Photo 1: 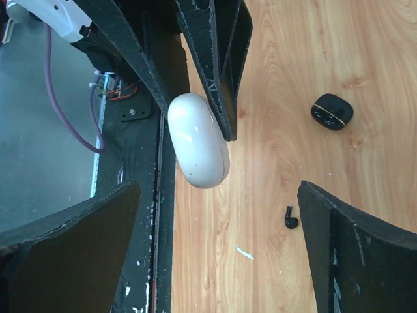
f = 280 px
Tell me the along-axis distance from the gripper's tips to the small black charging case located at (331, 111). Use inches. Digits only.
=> 8
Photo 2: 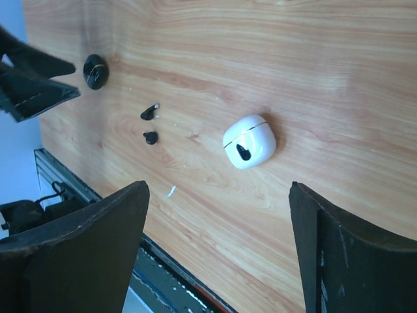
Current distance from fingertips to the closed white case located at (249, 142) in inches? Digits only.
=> 4
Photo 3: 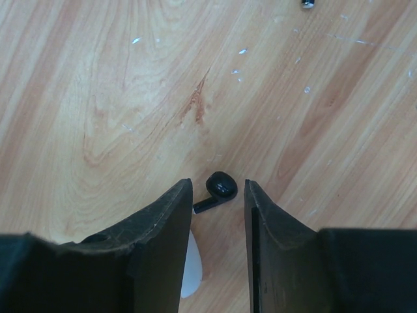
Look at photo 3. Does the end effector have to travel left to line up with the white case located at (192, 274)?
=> yep
